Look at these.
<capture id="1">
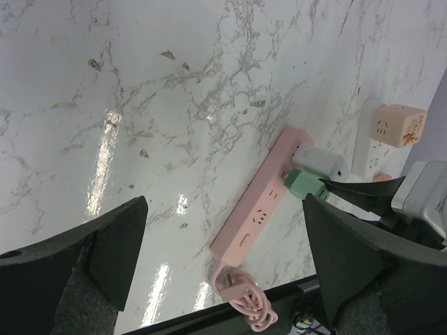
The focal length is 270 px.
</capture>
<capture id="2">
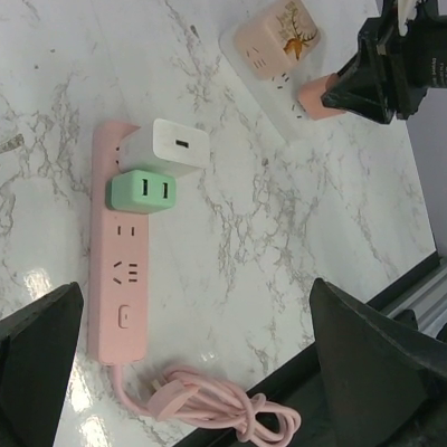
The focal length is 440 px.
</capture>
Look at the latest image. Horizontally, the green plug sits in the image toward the left.
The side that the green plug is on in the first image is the right.
